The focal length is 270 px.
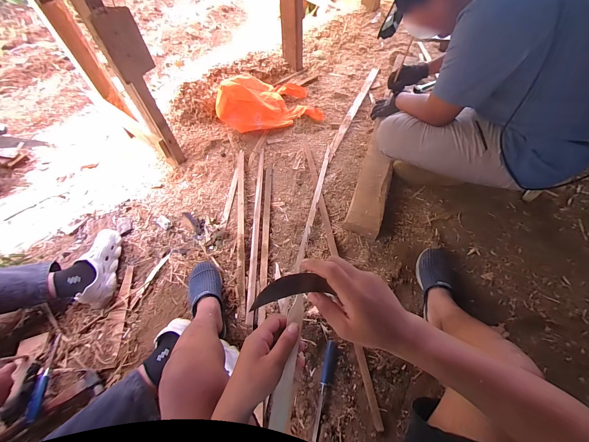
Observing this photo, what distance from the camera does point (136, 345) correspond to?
81.8 cm

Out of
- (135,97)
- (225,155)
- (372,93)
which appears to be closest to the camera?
(135,97)

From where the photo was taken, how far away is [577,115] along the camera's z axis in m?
0.667

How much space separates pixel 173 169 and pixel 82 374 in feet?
2.649

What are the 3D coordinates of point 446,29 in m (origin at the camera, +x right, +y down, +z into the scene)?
(0.425, -0.534, 0.745)

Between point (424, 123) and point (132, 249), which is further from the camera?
point (132, 249)

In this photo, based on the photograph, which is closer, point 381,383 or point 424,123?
point 381,383

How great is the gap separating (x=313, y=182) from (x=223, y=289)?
0.549m

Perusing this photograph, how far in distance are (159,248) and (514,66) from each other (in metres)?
1.194

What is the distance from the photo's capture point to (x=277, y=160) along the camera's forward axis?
1.211m

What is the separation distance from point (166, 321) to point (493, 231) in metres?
1.171

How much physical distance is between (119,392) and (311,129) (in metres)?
1.216

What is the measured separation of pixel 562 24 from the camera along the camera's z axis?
1.853 ft

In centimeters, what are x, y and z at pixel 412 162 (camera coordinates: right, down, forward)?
(42.7, -21.0, 96.0)

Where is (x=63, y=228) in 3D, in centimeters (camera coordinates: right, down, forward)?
(-104.0, 3.2, 120.1)

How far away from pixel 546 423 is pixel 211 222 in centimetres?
99.1

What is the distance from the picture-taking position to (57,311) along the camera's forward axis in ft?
2.884

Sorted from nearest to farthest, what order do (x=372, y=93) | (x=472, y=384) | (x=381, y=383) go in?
1. (x=472, y=384)
2. (x=381, y=383)
3. (x=372, y=93)

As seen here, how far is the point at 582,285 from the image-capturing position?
33.61 inches

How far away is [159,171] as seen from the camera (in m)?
1.287

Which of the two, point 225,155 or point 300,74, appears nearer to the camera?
point 225,155

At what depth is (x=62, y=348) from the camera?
0.823m

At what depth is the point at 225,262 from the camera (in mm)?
952
